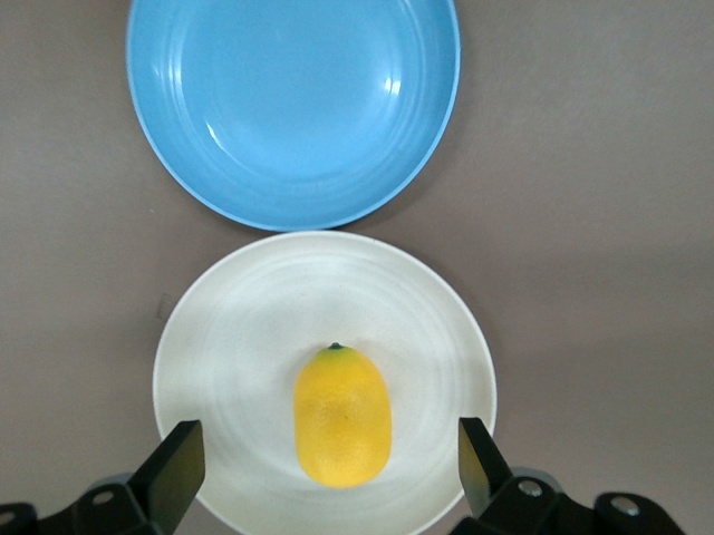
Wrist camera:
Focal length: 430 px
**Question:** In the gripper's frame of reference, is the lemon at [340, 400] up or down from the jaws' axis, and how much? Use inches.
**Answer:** down: 1.0 in

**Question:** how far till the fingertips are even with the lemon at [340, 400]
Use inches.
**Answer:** around 3.1 in

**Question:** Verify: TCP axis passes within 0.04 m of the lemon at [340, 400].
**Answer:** yes

